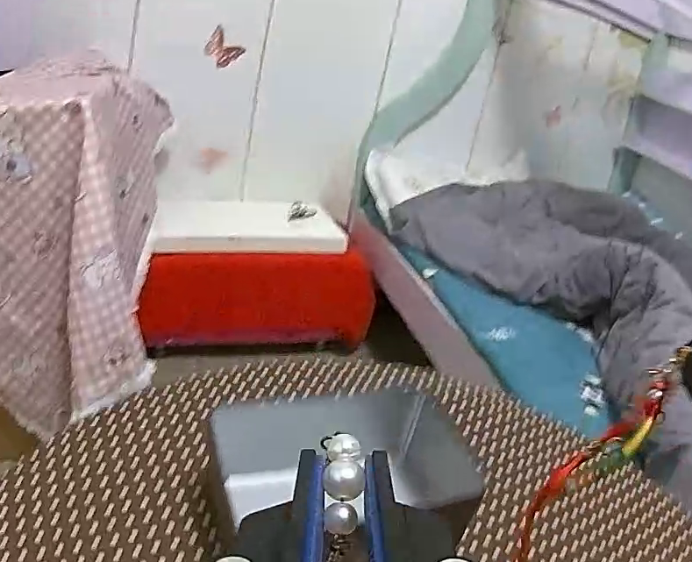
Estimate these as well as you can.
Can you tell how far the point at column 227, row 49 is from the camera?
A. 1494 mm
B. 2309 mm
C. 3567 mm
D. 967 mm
A

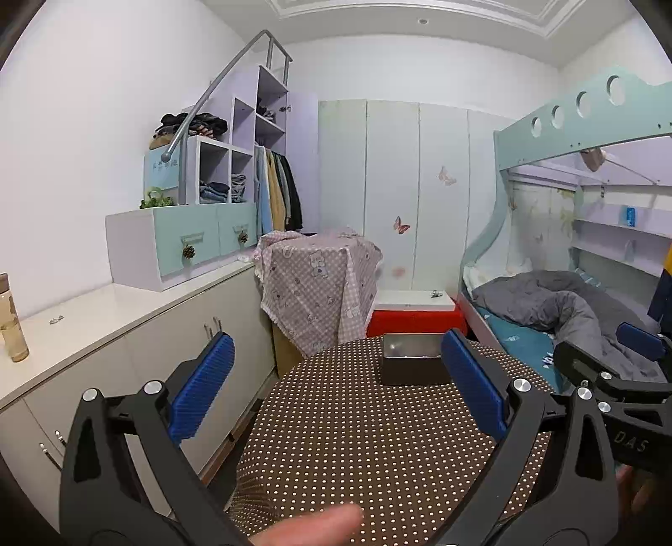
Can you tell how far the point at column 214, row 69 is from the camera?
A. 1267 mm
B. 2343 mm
A

